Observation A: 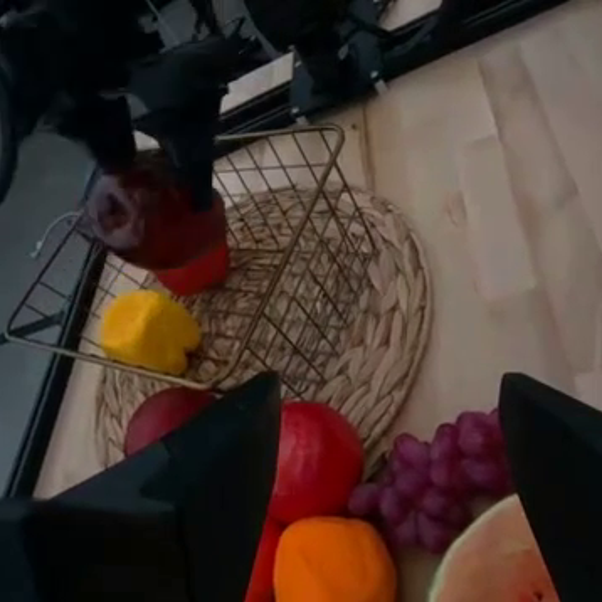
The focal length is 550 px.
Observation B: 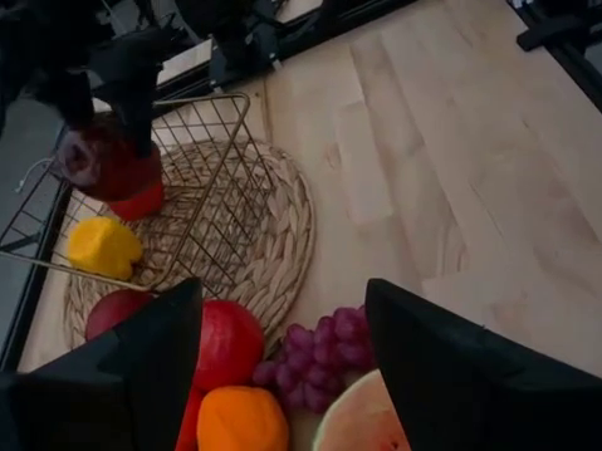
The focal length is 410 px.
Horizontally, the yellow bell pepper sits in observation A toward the left.
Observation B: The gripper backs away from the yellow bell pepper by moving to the right.
